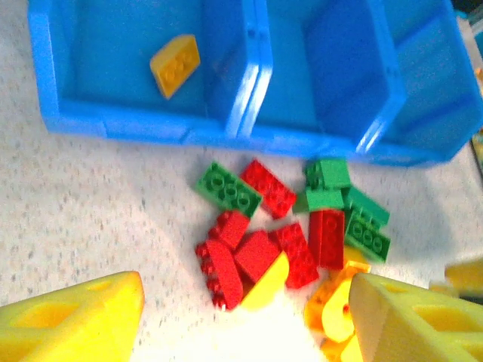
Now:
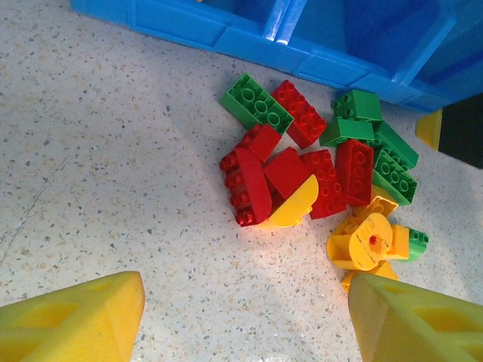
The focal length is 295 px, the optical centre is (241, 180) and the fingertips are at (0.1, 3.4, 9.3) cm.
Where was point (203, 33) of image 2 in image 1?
[171, 134]
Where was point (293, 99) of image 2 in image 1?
[261, 177]
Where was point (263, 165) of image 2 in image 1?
[233, 251]
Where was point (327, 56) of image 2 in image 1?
[289, 138]
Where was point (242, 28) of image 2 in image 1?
[205, 129]
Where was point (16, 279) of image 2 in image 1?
out of view
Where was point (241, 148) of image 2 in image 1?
[211, 238]
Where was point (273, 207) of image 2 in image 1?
[244, 291]
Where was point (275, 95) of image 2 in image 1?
[243, 177]
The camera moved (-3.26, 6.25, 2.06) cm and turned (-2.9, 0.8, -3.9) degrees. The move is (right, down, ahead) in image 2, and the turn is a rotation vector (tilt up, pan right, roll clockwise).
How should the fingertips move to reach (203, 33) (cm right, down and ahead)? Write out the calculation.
In image 1: (171, 134)
Lens distortion: small
Without the rotation = (171, 134) rotated by (2.9, -0.8, 3.9) degrees = (170, 114)
Parallax in y = 114 - 33 = 81 px
Pixels from centre = 114 - 180 = -66 px
Depth = (focal length × move down - pixels from centre × move ahead) / parallax = (295 × 6.25 - (-66) × 2.06) / 81 = (1843.75 - (-135.96)) / 81 = 1979.71 / 81 = 24.4 cm
Right of the camera ≈ -3.2 cm
Down from the camera ≈ -12.3 cm
From the fingertips = (right, down, depth) - fingertips = (-3.2, -12.3, 24.4) - (0.1, 3.4, 9.3) = (-3.3, -15.7, 15.1) cm
Between the fingers? no
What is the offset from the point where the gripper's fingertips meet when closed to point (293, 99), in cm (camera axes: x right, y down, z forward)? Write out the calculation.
In image 1: (261, 177)
Lens distortion: small
Without the rotation = (261, 177) rotated by (2.9, -0.8, 3.9) degrees = (258, 163)
Parallax in y = 163 - 99 = 64 px
Pixels from centre = 163 - 180 = -17 px
Depth = (focal length × move down - pixels from centre × move ahead) / parallax = (295 × 6.25 - (-17) × 2.06) / 64 = (1843.75 - (-35.02)) / 64 = 1878.77 / 64 = 29.4 cm
Right of the camera = (x - centre x) × depth / focal length = (293 - 241) × 29.4 / 295 = 5.2 cm
Down from the camera = (y - centre y) × depth / focal length = (99 - 180) × 29.4 / 295 = -8.1 cm
From the fingertips = (right, down, depth) - fingertips = (5.2, -8.1, 29.4) - (0.1, 3.4, 9.3) = (5.1, -11.5, 20.1) cm
Between the fingers? no
